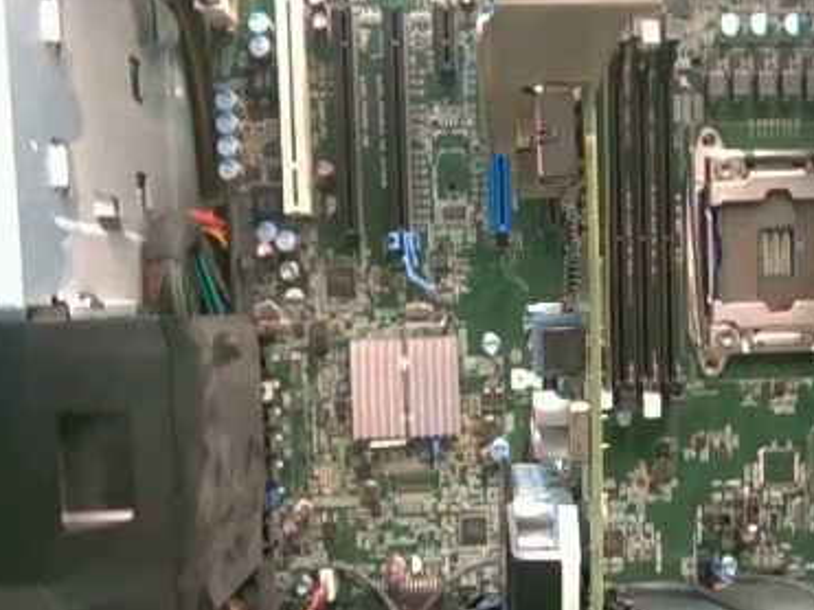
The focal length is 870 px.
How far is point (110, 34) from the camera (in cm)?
27.0
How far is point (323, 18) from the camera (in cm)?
33.9
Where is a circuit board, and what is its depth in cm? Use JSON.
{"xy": [766, 461], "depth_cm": 37.2}
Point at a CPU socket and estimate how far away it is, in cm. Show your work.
Location: (777, 260)
Edges: (774, 153), (778, 352)
Size in pixels = √((778 - 774)² + (352 - 153)²) = 199 px
True size ≈ 8.3 cm
Distance from the camera = focal length × true size / size in pixels = 870 × 8.3 / 199 = 36.3 cm
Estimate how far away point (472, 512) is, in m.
0.368
